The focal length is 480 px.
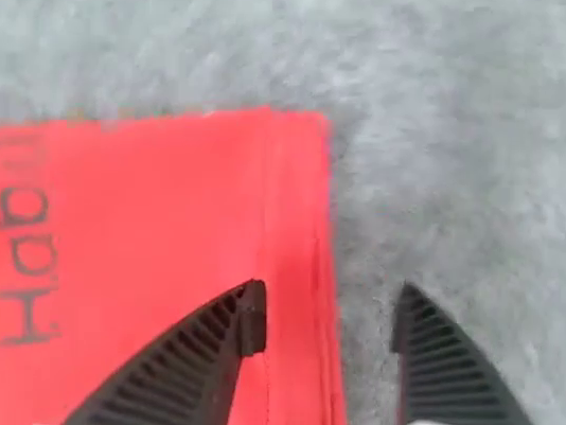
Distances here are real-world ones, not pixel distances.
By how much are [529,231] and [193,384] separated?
154mm

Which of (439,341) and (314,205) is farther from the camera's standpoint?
(314,205)

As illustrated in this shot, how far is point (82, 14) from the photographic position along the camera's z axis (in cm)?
15.2

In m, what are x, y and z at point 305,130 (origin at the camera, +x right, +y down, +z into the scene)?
(0.008, -0.029, 0.166)

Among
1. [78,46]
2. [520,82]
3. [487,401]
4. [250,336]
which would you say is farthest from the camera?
[520,82]

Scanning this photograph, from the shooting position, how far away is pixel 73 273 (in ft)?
0.514

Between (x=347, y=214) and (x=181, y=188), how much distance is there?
60 mm

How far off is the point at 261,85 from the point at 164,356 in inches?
3.94

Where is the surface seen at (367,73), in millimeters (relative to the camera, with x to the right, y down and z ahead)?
(30, -50, 170)

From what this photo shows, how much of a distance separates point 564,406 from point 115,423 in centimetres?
19.7

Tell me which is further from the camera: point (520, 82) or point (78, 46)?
point (520, 82)

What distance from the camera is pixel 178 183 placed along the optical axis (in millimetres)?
161

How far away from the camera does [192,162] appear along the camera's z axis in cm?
16.1

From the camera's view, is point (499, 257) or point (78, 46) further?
point (499, 257)

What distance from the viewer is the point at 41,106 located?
153 mm

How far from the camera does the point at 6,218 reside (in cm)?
15.4

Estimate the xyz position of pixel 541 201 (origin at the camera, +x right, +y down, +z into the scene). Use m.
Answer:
(0.103, -0.004, 0.189)

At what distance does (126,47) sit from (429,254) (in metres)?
0.130

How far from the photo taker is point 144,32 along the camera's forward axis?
0.510ft

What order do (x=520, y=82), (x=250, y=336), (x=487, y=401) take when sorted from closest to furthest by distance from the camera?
(x=487, y=401) → (x=250, y=336) → (x=520, y=82)

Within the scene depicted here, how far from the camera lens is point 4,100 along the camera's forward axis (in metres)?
0.151

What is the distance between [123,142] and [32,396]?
0.087 m

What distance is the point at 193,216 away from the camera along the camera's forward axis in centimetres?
16.1
